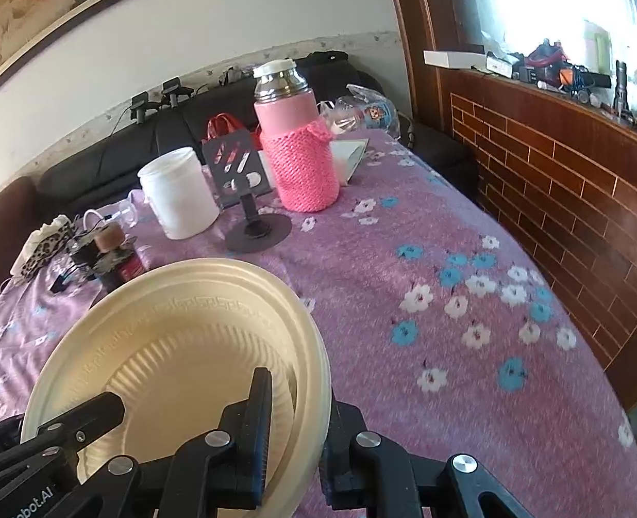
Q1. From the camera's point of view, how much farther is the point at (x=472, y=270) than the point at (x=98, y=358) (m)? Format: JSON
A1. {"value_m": 0.12}

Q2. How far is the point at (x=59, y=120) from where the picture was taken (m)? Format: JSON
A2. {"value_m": 1.20}

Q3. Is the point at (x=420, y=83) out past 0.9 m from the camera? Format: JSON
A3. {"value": true}

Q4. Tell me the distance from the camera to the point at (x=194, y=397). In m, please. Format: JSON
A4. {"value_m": 0.14}

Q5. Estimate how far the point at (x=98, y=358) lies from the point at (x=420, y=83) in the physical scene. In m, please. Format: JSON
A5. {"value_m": 1.58}

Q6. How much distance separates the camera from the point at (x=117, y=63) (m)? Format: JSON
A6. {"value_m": 1.16}

